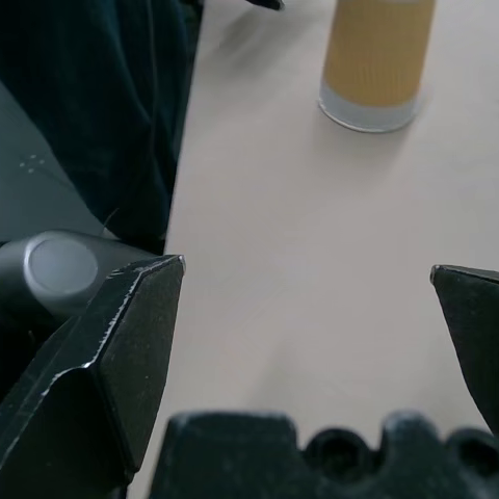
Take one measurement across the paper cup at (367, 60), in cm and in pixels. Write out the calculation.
Actual size ≈ 5.9 cm
Edge pixels: (326, 53), (422, 70)
Size in pixels = √((422 - 326)² + (70 - 53)²) = 97 px
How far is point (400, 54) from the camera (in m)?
0.231
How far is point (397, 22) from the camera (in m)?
0.216
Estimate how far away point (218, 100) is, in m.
0.286
